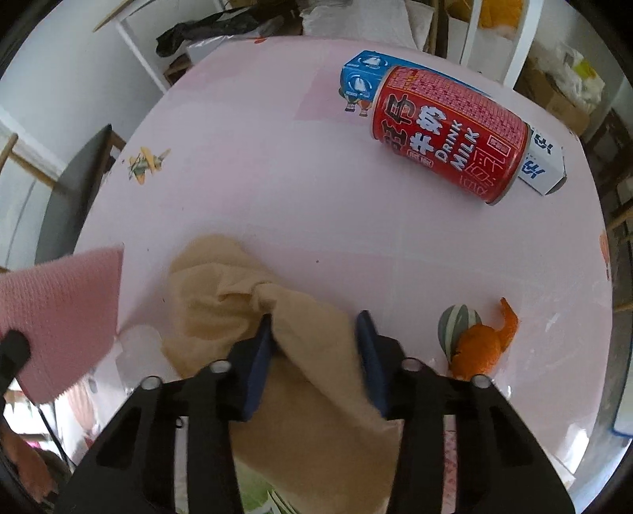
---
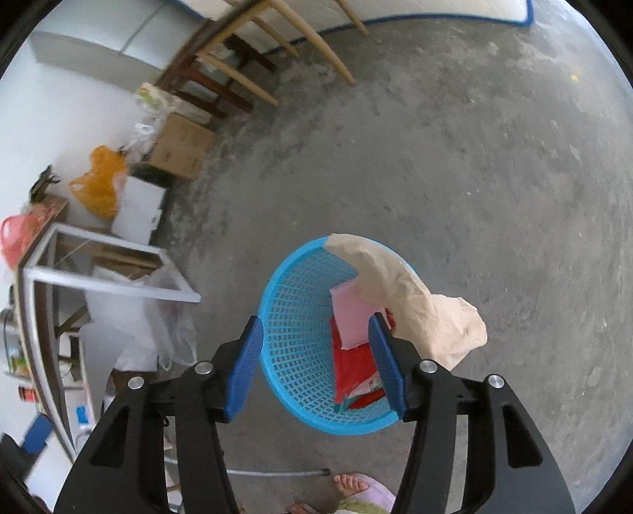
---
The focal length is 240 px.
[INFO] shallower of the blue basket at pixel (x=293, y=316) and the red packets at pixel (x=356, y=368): red packets
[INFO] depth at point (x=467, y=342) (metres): 0.158
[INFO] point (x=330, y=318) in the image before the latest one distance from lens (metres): 0.107
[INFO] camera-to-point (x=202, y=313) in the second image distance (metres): 0.824
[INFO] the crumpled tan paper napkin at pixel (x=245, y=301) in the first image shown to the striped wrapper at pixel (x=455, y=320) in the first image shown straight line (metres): 0.117
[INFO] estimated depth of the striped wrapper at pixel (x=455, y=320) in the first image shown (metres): 0.121
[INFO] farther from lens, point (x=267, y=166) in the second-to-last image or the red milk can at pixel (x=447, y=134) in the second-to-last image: point (x=267, y=166) in the second-to-last image
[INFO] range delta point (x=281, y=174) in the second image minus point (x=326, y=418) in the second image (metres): 0.424
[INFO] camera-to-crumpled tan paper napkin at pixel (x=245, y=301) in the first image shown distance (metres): 0.118
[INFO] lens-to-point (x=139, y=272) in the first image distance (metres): 0.163
